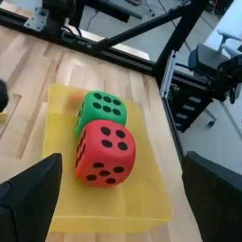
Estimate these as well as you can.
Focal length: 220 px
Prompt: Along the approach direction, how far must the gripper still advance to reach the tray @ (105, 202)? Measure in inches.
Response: 7.5

